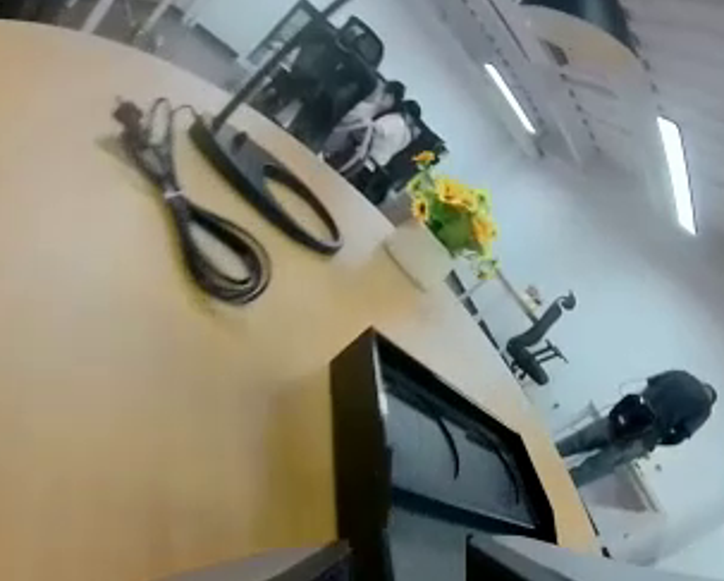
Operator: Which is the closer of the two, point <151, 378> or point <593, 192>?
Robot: Point <151, 378>
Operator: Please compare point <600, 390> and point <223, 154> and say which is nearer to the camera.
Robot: Point <223, 154>
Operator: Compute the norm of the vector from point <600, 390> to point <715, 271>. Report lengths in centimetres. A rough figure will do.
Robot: Around 178 centimeters
